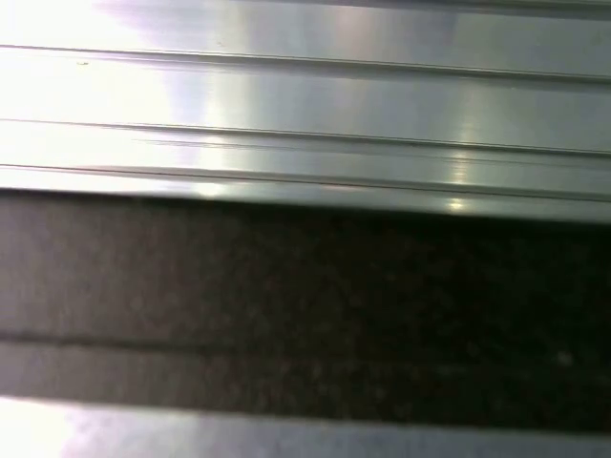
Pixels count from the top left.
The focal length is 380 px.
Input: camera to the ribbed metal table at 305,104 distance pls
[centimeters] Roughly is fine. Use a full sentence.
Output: The estimated depth of the ribbed metal table at 305,104 from the camera is 20 cm.
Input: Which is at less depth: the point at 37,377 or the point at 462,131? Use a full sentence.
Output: Between the point at 37,377 and the point at 462,131, the lens is nearest to the point at 37,377.
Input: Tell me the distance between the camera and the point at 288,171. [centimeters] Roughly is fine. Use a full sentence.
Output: The camera sees the point at 288,171 at a depth of 21 cm.
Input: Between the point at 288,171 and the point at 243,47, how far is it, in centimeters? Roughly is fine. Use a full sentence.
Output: The 3D distance between the point at 243,47 and the point at 288,171 comes to 7 cm.
